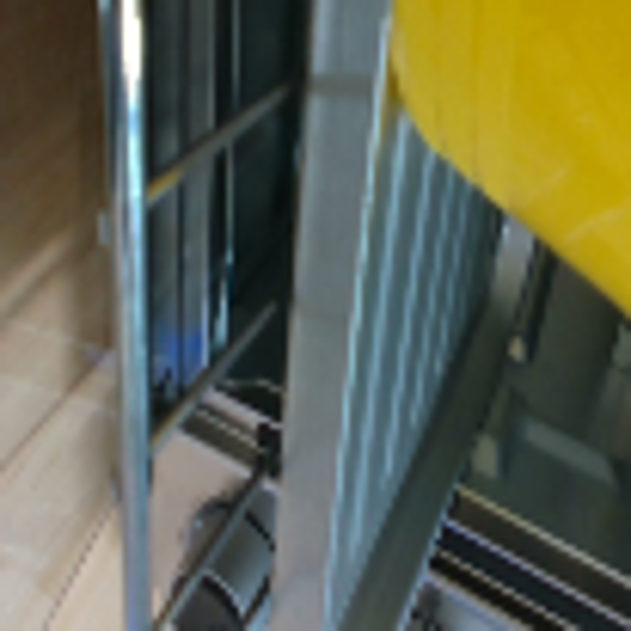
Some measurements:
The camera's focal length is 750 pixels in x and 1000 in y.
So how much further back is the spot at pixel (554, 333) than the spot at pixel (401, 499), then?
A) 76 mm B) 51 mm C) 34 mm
A
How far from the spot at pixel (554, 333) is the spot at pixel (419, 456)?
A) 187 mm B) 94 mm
B
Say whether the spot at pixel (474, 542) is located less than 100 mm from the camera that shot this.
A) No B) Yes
A
